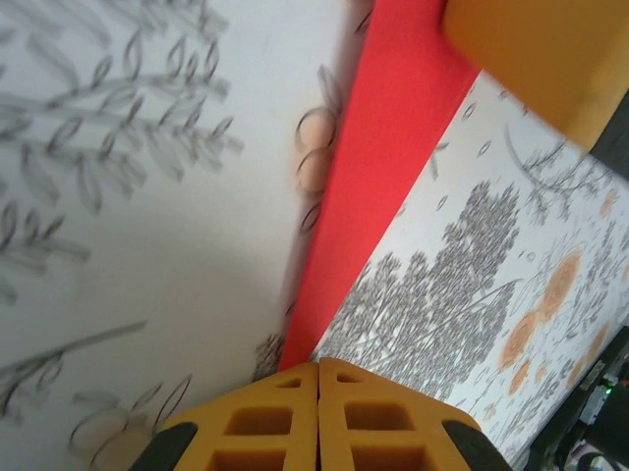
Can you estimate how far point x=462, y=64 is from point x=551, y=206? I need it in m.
0.100
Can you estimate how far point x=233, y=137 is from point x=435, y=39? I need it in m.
0.048
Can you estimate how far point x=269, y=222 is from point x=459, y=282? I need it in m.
0.082
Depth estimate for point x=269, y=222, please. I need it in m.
0.072
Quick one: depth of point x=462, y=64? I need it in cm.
8.6
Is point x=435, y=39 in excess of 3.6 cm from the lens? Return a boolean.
True
